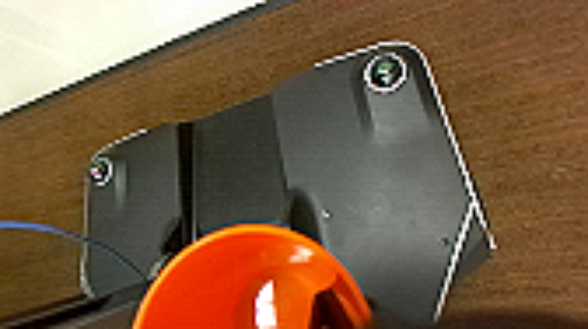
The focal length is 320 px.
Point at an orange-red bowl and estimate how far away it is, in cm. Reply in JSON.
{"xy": [236, 281], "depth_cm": 13.4}
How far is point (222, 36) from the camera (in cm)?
71.7
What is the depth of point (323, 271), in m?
0.114
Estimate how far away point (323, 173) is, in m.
0.449
